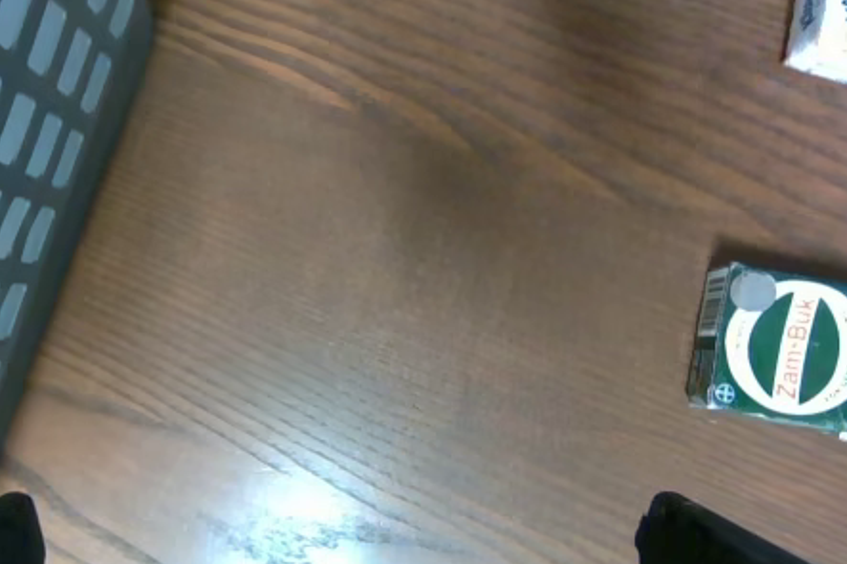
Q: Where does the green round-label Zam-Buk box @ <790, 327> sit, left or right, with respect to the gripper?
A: right
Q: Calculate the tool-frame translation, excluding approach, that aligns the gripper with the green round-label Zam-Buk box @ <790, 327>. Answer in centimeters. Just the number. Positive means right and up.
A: 19, -5
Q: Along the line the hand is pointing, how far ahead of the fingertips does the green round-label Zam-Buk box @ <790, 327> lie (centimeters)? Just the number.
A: 16
